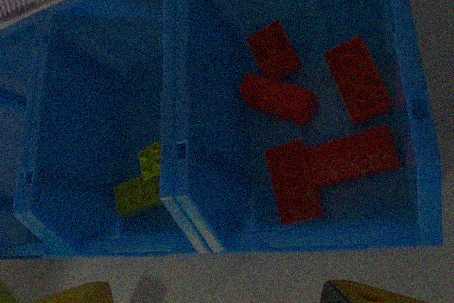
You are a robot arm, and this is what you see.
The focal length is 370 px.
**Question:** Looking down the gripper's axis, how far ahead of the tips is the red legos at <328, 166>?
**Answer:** 19.2 cm

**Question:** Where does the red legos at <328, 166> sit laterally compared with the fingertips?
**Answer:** 9.0 cm to the right

